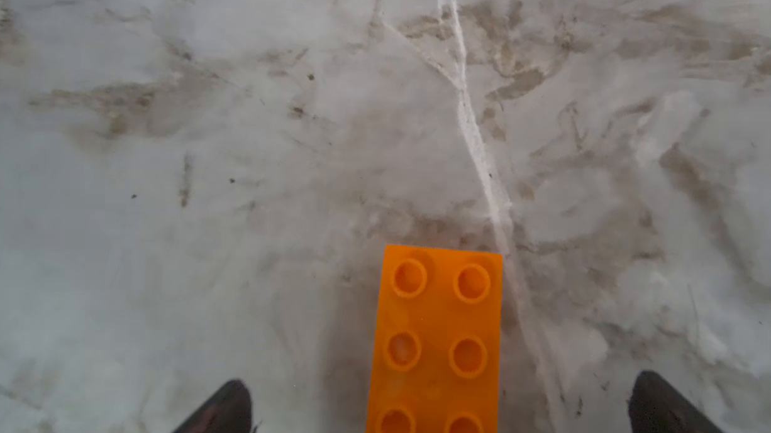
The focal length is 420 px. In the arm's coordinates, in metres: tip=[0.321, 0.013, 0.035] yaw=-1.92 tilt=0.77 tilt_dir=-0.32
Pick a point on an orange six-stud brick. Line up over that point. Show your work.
Orange six-stud brick: at (435, 357)
Going straight down, the gripper lands at: (436, 399)
Offset right in the image ≈ 0.000 m
Offset up in the image ≈ 0.009 m
Image right, in the arm's axes = (cos(yaw), sin(yaw)) = (cos(-1.92), sin(-1.92)) = (-0.342, -0.940)
Image up, in the arm's axes = (-sin(yaw), cos(yaw)) = (0.940, -0.342)
Move = offset right × image right + offset up × image up = 0.000 × (-0.342, -0.940) + 0.009 × (0.940, -0.342) = (0.008, -0.003) m
Goal = tip + move = (0.321, 0.013) + (0.008, -0.003) = (0.329, 0.010) m
Distance to move = √(0.008² + (-0.003)²) = 0.009 m
Lined up before moving (within 0.02 m)? 0.009 < 0.02, so yes
